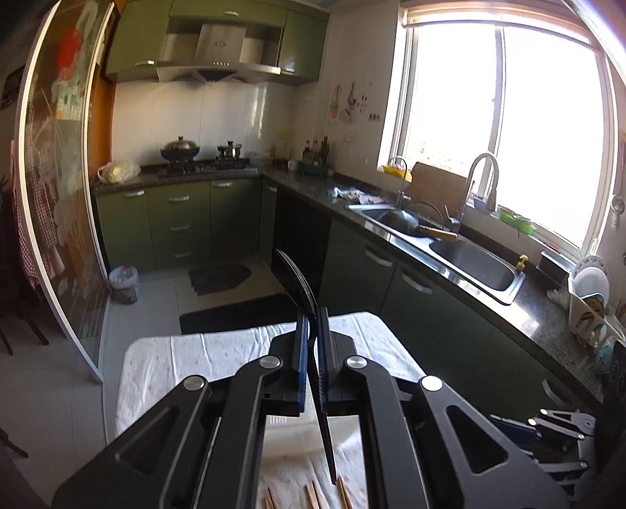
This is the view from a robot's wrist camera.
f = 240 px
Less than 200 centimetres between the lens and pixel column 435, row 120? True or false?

true

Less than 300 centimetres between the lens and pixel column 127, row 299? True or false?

true

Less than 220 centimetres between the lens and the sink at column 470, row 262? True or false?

true

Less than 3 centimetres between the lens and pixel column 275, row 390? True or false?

false

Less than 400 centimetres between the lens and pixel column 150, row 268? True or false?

true

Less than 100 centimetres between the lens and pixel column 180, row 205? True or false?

false

